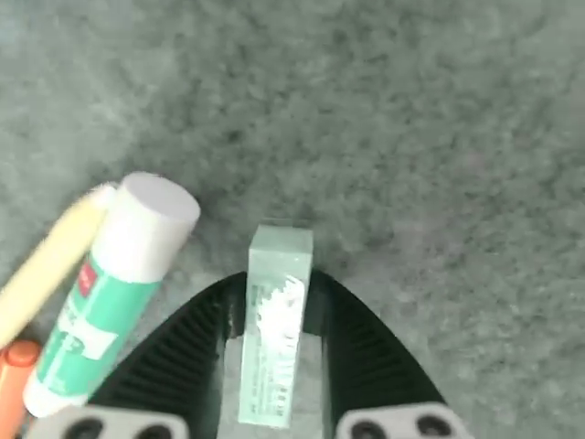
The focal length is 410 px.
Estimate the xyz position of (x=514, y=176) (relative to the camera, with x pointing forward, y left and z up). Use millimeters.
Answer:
(111, -57, 12)

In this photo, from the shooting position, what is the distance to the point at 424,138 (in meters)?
0.108

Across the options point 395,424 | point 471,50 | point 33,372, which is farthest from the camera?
point 33,372

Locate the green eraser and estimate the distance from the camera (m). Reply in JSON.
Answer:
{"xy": [273, 329], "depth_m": 0.119}

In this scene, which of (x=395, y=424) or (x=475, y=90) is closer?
(x=395, y=424)

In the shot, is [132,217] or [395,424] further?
[132,217]

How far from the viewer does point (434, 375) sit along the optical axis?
139mm

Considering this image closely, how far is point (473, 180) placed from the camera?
0.366 feet

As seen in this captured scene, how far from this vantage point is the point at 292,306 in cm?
11.5

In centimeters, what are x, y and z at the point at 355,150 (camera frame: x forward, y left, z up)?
(11.0, -1.5, 1.9)

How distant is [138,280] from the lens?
0.373 feet

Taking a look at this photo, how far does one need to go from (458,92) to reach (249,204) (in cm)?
6.3

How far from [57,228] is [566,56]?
0.144 meters

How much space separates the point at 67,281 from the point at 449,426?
0.123 m

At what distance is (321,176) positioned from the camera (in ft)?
0.373

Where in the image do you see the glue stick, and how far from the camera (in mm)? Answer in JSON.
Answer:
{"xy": [113, 283], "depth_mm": 113}

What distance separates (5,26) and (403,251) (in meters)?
0.122

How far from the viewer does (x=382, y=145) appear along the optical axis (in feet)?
0.359

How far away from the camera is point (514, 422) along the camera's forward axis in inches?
5.65
